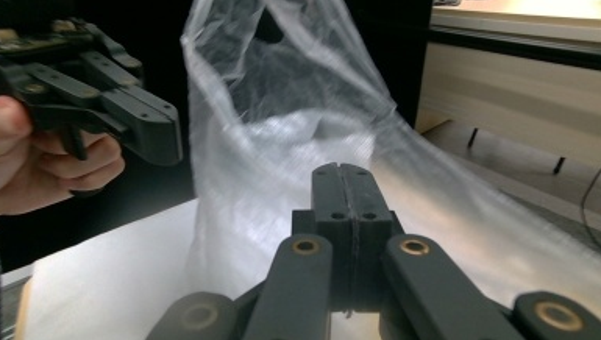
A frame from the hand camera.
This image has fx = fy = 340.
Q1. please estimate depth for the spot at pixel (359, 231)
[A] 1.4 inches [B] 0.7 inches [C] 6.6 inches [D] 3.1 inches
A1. [D] 3.1 inches

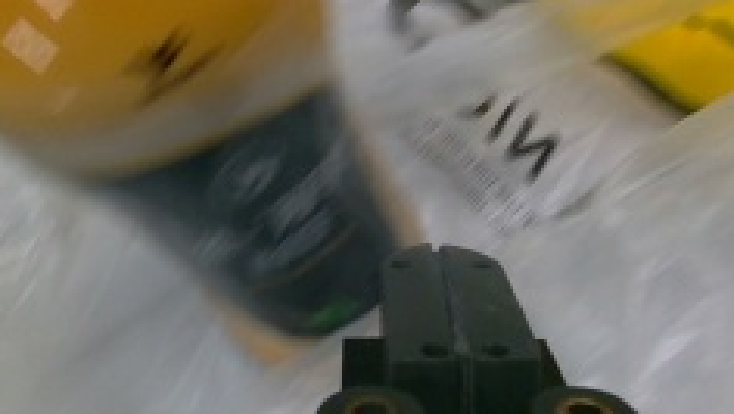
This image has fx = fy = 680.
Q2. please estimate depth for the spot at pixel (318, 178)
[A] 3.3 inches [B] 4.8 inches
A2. [B] 4.8 inches

